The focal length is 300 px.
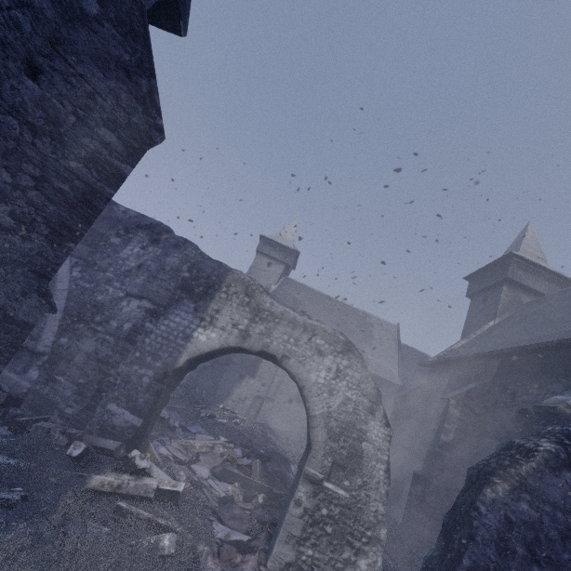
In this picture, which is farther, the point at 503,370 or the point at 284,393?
the point at 284,393

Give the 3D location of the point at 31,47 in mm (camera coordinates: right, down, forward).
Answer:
(-2802, -2618, 3312)

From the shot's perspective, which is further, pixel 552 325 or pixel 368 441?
pixel 552 325

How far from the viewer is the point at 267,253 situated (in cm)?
2936

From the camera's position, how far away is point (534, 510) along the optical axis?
12.3 ft

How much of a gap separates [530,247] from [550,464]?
2044cm

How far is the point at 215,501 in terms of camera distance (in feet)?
19.7

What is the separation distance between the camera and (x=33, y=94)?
3.42m

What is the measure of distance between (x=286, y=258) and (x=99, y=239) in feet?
76.2

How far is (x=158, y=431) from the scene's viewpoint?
835 centimetres

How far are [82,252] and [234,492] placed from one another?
6.22 m

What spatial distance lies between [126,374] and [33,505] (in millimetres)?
2337

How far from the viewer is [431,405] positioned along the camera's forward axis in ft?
47.1

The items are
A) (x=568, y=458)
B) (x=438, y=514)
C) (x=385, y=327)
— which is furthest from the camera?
(x=385, y=327)

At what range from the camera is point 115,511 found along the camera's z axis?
379 centimetres

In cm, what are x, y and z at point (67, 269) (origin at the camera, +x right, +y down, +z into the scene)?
(-460, -34, 635)

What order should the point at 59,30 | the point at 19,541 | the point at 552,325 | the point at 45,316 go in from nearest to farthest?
the point at 19,541
the point at 59,30
the point at 45,316
the point at 552,325

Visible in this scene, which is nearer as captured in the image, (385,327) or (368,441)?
(368,441)

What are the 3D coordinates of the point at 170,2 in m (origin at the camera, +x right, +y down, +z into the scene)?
(-1.88, -4.64, 4.88)

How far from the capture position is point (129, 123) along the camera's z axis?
4.13 metres

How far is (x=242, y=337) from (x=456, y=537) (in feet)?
14.1

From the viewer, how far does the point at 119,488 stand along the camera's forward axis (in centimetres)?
415

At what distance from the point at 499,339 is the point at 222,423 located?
1265cm
